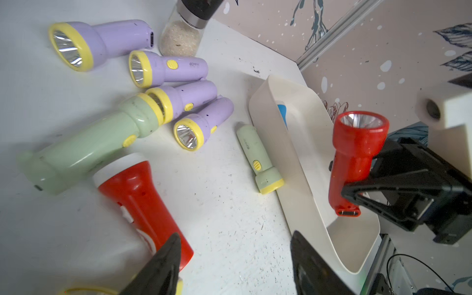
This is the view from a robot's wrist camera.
[request] If a caption for this image read 'the green flashlight at (269, 180) is on the left, the red flashlight at (361, 128) is on the right', would the caption contain an error?
[reply] No.
[request] Does the red flashlight at (361, 128) fail to be nearer the camera than the green flashlight at (269, 180)?
[reply] No.
[request] Starting your eye at the red flashlight at (361, 128) in the image and moving it to the green flashlight at (269, 180), does your gaze move left or right?
[reply] Left.
[request] Dragging both straight at the camera, does the green flashlight at (269, 180) reach it after the red flashlight at (361, 128)?
[reply] Yes.
[request] If the photo is rotated 90 degrees clockwise, which ends up farther right: the green flashlight at (269, 180) or the red flashlight at (361, 128)?
[reply] The red flashlight.
